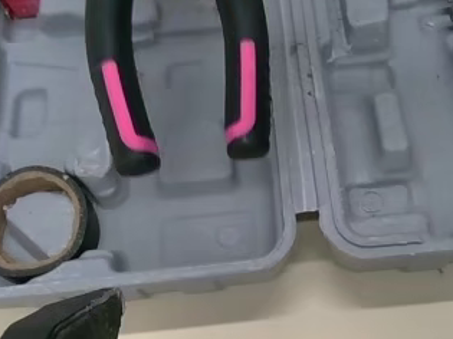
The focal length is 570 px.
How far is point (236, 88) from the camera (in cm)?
15.3
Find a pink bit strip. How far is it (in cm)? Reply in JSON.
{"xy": [140, 142], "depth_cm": 15.3}
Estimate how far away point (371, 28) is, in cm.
21.2
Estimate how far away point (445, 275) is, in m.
0.19
